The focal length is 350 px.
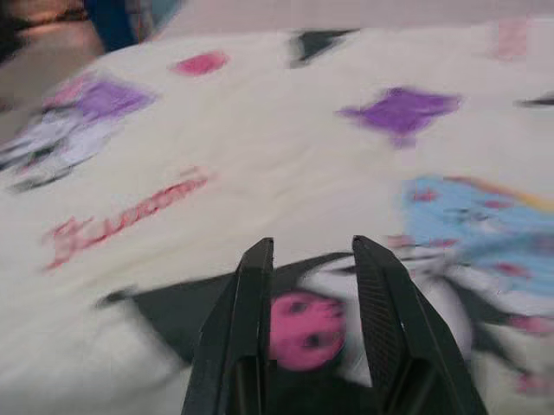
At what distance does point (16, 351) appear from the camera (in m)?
0.199

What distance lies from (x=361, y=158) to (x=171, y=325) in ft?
0.715

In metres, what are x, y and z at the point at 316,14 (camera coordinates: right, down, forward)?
(0.090, -0.445, 0.837)

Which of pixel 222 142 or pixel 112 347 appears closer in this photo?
pixel 112 347

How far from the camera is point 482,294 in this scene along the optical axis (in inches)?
7.15

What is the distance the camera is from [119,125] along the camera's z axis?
1.332 feet

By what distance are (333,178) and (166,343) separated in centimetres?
18.3

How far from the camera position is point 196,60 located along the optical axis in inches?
21.29

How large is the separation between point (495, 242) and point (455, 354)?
174mm

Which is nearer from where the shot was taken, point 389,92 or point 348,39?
point 389,92

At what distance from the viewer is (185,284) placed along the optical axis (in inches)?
8.36

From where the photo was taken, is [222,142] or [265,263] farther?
[222,142]

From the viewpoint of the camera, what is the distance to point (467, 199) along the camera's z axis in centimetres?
25.5

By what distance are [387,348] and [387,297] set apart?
0.011 metres

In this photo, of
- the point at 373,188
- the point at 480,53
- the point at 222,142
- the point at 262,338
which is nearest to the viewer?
the point at 262,338

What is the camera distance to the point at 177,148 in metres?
0.366

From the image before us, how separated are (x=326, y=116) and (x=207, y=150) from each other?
139 millimetres

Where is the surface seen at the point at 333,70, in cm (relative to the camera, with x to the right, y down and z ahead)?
(7.6, -17.9, 48.2)

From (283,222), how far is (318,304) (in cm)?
7.8

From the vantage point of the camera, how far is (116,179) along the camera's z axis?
0.329m

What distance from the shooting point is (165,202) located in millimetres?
301

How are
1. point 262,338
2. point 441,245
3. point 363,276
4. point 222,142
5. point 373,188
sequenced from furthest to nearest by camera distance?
1. point 222,142
2. point 373,188
3. point 441,245
4. point 363,276
5. point 262,338

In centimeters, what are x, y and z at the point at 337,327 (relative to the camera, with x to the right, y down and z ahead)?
(3.0, 6.5, 18.0)
